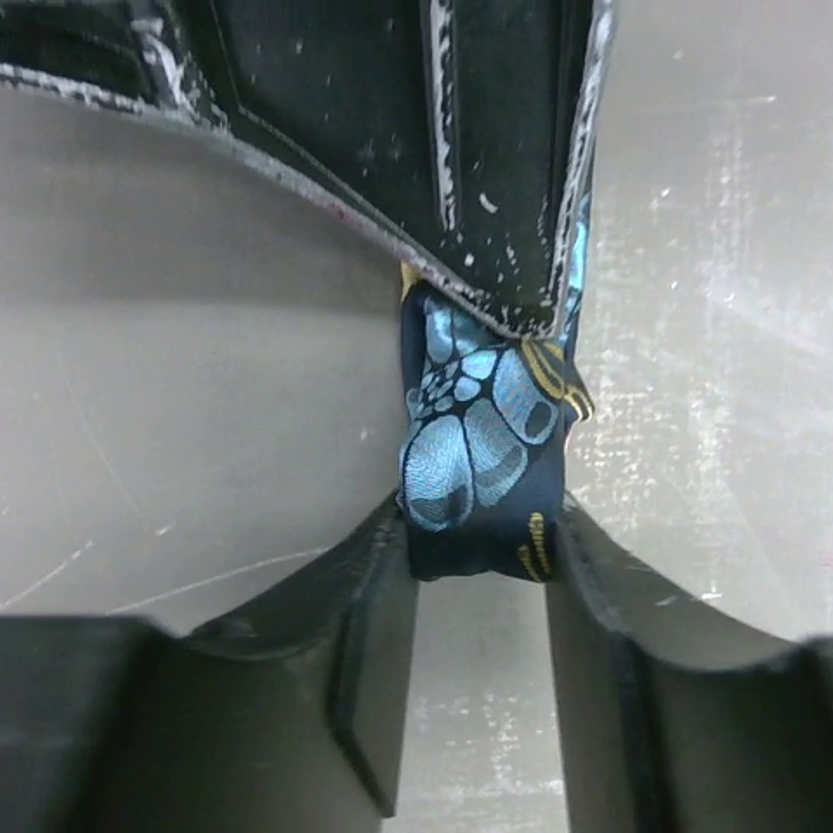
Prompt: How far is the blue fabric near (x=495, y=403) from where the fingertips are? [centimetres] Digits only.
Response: 3.1

